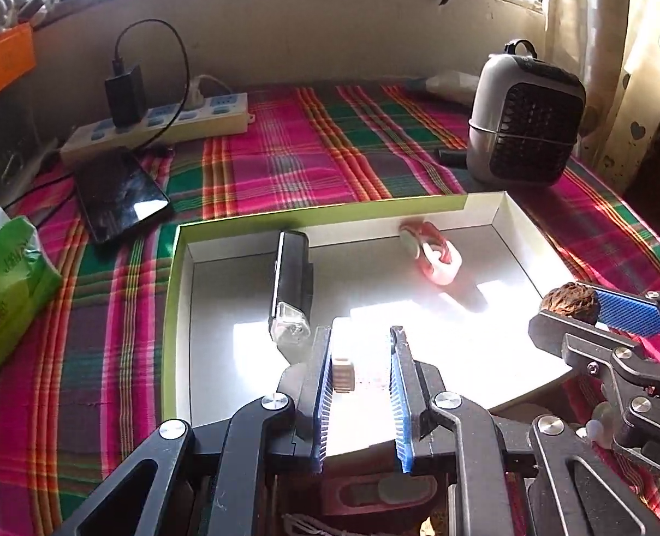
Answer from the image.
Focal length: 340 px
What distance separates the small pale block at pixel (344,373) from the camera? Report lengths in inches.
The small pale block at pixel (344,373) lies at roughly 4.0 in from the camera.
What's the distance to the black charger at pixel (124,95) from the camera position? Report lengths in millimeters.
The z-distance from the camera to the black charger at pixel (124,95) is 302 mm.
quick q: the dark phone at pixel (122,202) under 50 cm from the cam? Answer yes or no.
Yes
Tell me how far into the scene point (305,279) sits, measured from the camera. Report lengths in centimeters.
The estimated depth of point (305,279) from the camera is 19.3 cm.
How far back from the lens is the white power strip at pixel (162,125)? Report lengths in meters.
Seen from the camera, the white power strip at pixel (162,125) lies at a depth of 0.328 m.
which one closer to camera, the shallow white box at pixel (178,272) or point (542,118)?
Looking at the shallow white box at pixel (178,272) and point (542,118), the camera sits closer to the shallow white box at pixel (178,272).
